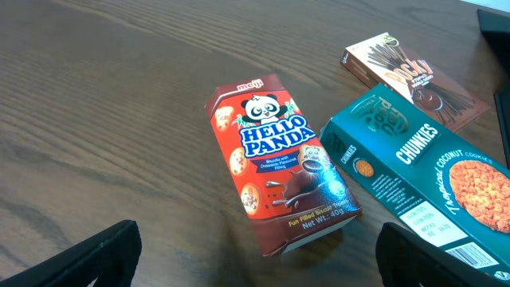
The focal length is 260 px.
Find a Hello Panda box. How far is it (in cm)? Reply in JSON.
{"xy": [298, 200], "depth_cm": 17.2}
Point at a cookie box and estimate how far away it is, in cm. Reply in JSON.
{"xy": [434, 179], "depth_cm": 19.0}
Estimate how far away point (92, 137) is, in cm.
23.1
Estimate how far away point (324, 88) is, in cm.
29.6
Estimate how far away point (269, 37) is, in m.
0.344
